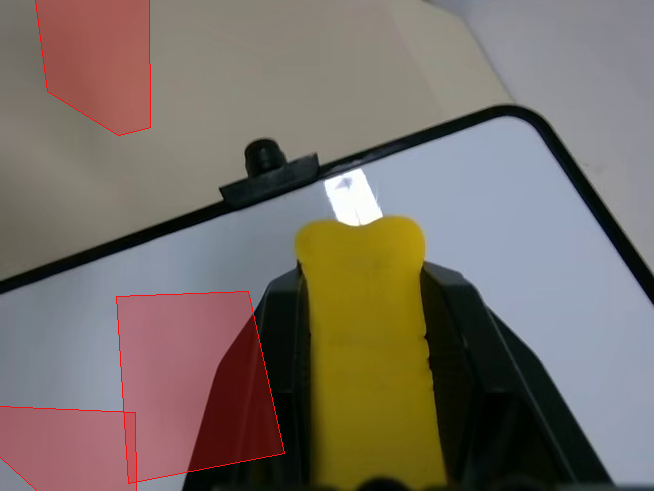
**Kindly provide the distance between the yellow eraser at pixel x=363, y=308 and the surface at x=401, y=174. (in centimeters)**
5.1

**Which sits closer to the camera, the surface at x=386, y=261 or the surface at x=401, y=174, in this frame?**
surface at x=386, y=261

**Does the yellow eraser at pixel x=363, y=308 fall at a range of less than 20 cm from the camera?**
Yes.

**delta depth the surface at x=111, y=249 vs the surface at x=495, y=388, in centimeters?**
6.1

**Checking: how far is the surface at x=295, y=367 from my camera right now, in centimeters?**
6.6

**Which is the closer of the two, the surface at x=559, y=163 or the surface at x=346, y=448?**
surface at x=346, y=448

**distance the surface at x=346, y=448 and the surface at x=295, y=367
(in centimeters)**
2.3

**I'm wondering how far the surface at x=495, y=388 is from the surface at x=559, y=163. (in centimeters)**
9.1

